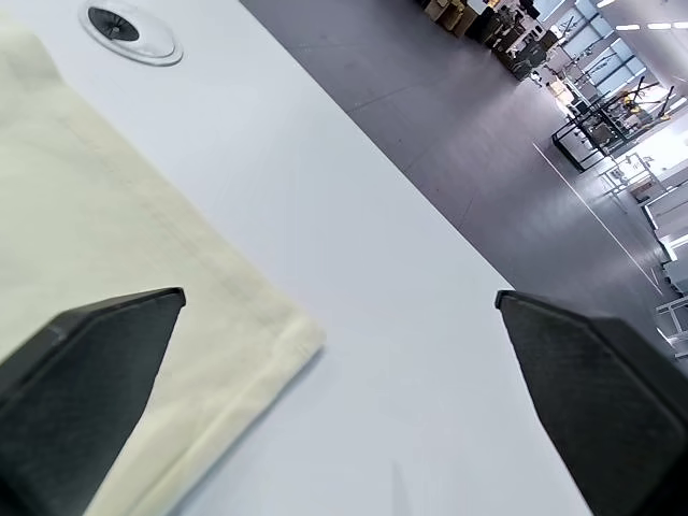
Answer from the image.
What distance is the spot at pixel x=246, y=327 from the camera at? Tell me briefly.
About 17.0 centimeters from the camera.
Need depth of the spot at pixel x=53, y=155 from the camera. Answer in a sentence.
It's about 15.8 centimeters away.
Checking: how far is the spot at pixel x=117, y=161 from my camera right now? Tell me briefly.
Close to 17.5 centimeters.
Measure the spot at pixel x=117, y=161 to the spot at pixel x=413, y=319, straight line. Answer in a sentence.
It comes to 21.0 centimeters.
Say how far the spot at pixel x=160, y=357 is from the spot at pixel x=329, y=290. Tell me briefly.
Around 13.2 centimeters.
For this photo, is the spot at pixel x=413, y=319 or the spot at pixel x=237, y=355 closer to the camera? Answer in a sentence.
I'd say the spot at pixel x=237, y=355.
